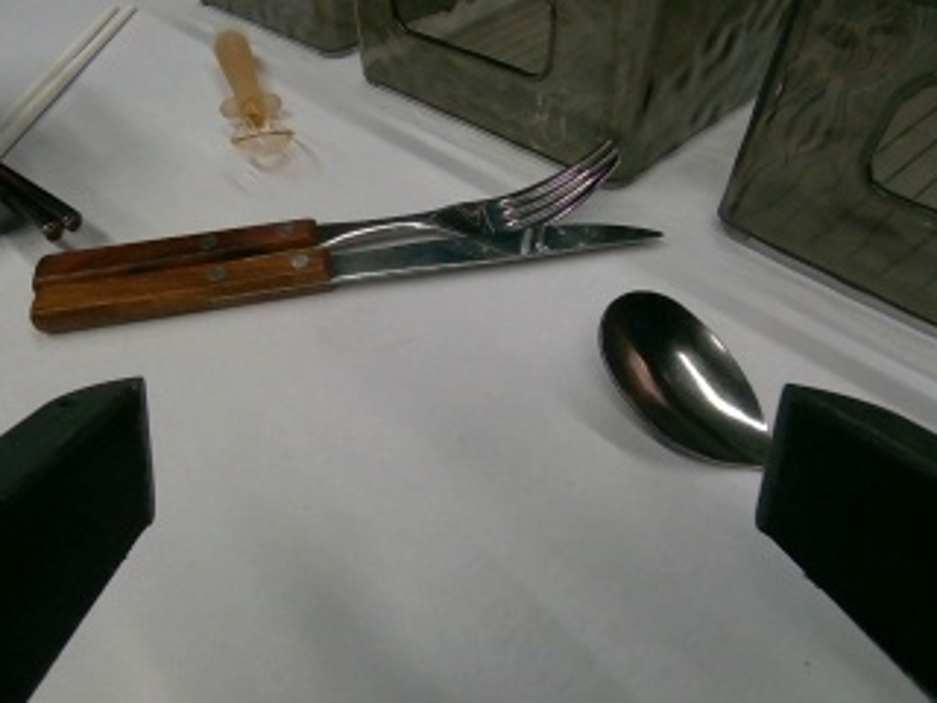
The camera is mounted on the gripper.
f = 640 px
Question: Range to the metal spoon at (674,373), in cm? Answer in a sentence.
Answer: It's 15.4 cm away.

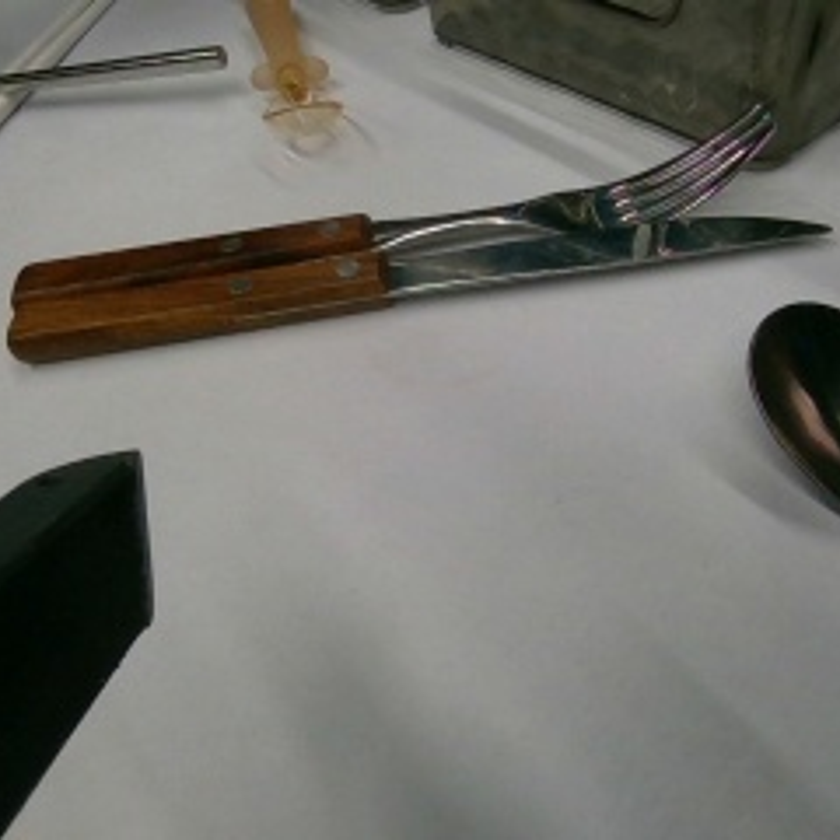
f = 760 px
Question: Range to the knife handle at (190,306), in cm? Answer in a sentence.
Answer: It's 19.0 cm away.

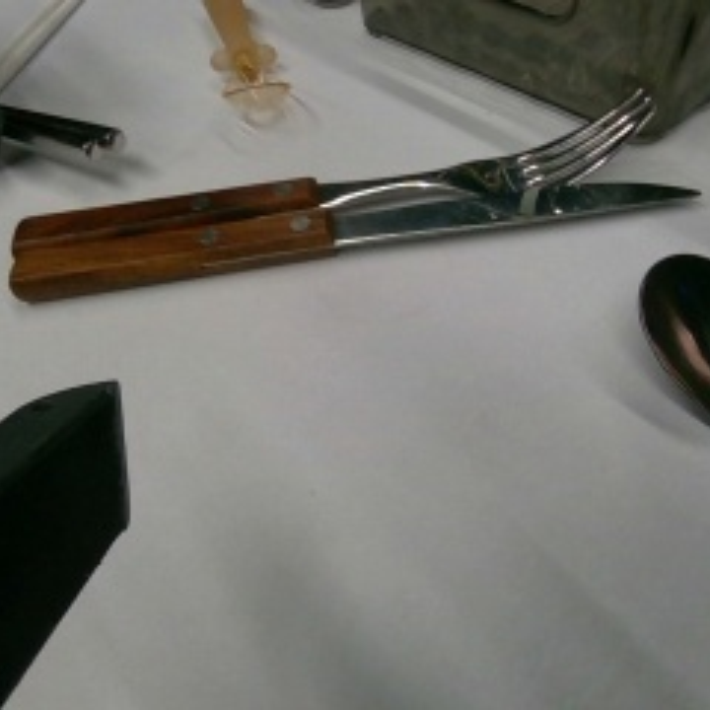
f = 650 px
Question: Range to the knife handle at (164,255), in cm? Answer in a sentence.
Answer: It's 19.0 cm away.

